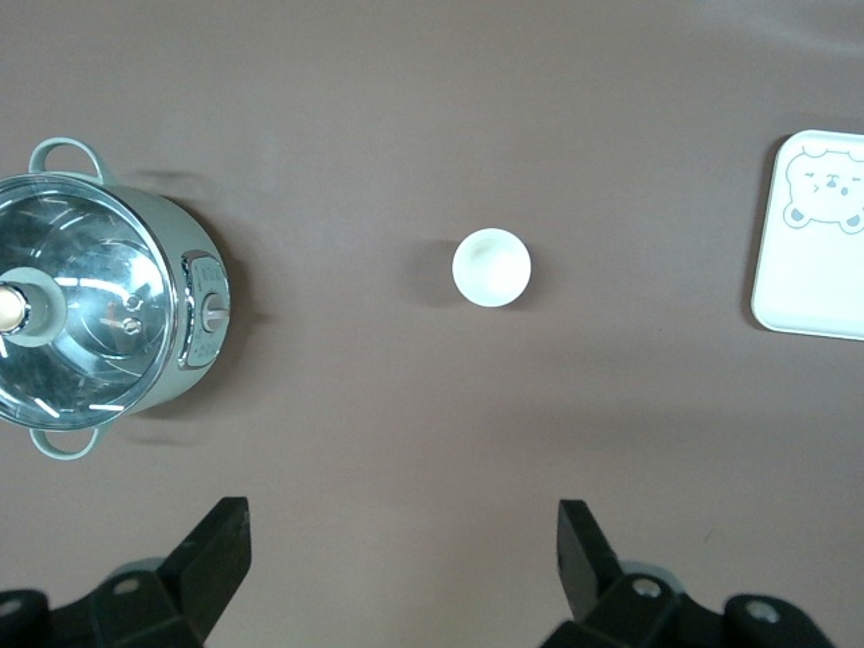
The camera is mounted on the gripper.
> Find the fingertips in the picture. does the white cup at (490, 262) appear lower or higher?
higher
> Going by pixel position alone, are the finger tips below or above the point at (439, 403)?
below
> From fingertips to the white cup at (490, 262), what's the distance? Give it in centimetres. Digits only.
40.2
